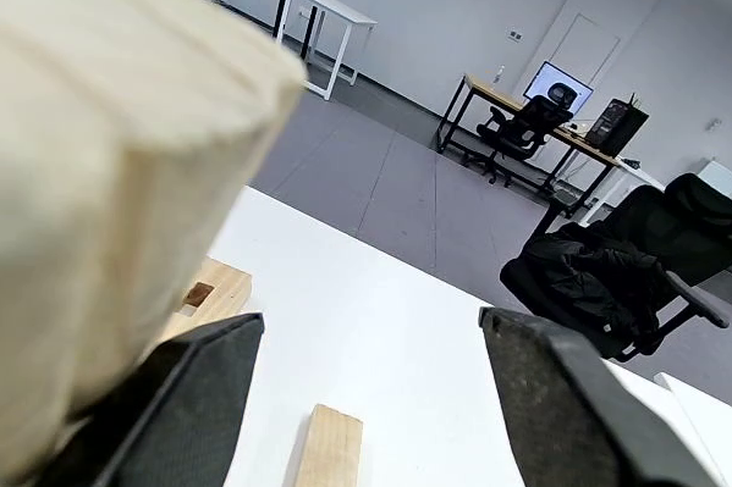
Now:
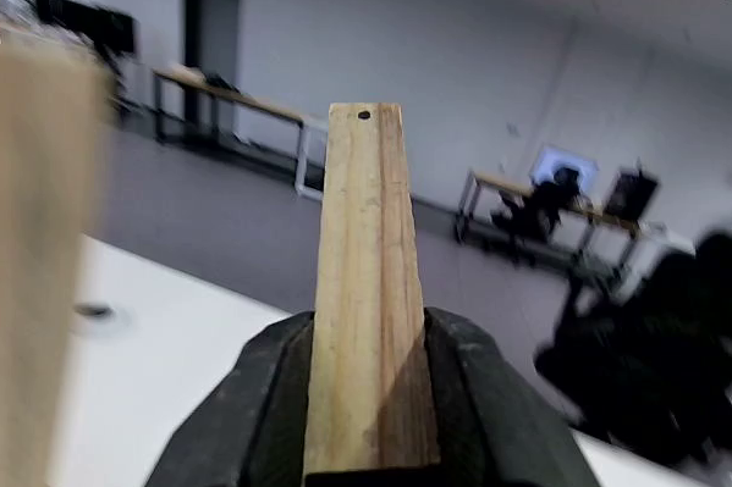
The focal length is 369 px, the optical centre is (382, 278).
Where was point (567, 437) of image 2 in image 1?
on the gripper
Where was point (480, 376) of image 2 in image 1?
on the gripper
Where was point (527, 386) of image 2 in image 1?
on the gripper
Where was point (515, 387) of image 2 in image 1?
on the gripper
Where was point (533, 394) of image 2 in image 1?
on the gripper
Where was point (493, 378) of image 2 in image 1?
on the gripper
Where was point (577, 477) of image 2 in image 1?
on the gripper
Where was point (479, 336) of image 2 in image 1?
on the gripper
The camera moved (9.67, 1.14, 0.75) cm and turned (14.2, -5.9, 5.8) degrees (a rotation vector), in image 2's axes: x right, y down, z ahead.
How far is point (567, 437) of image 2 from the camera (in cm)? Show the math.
Match in image 1: it moves with the camera, so can't triangulate
Depth by eye ≈ 5.9 cm
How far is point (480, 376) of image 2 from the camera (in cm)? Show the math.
Match in image 1: it moves with the camera, so can't triangulate
Depth by eye ≈ 6.6 cm
